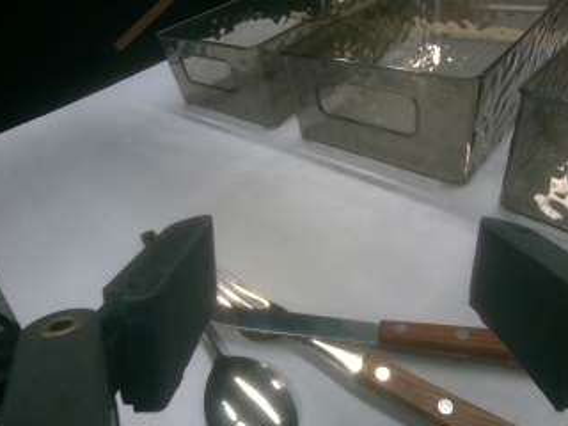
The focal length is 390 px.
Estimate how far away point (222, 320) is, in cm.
20.0
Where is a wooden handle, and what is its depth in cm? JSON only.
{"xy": [473, 341], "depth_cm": 16.7}
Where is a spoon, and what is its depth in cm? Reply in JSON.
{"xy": [247, 394], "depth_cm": 17.7}
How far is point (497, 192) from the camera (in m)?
0.25
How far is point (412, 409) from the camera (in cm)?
15.4
